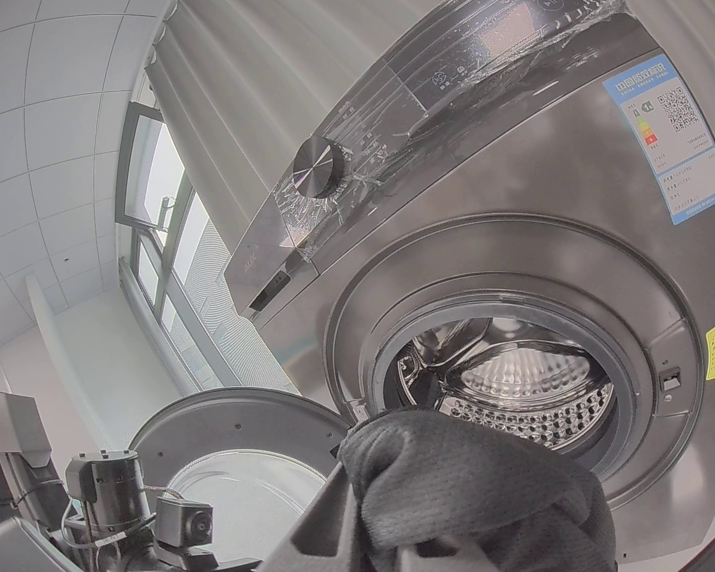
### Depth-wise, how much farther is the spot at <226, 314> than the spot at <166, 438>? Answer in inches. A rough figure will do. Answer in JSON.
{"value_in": 69}

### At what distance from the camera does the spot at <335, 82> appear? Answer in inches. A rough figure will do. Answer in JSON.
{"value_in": 28}

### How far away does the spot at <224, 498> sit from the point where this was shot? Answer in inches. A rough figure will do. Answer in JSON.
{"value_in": 10}

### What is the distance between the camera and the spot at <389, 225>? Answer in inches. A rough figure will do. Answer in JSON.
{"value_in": 9}

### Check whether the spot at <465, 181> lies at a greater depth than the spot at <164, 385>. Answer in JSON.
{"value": false}

